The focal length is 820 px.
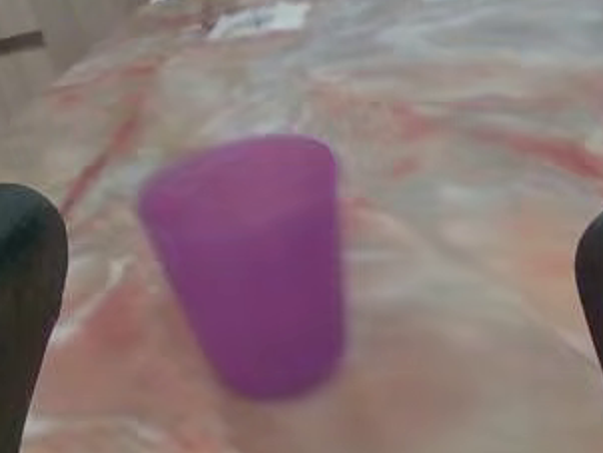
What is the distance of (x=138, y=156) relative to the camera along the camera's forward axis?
0.556m

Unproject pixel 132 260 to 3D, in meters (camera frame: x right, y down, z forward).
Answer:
(-0.088, 0.018, 0.420)

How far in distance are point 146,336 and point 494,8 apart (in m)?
0.475

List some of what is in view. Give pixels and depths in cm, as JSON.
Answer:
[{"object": "cup", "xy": [248, 260], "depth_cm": 25.4}]

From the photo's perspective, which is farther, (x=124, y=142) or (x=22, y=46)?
(x=22, y=46)

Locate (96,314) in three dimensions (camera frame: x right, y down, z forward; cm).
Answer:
(-9.6, 4.1, 37.8)

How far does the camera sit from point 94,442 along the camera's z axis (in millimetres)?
299

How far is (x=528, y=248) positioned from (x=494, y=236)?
0.019 m

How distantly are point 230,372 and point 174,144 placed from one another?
0.296 m

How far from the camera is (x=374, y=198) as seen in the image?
1.391 feet

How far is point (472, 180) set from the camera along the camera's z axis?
1.380ft

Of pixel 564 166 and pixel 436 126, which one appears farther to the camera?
pixel 436 126

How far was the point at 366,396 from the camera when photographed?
0.959ft

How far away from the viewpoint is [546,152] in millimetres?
431

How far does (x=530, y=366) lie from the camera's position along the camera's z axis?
0.950ft

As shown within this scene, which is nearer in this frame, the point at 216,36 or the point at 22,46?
the point at 216,36

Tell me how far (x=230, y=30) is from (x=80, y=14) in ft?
1.446

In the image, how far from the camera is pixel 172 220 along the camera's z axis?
0.902 feet
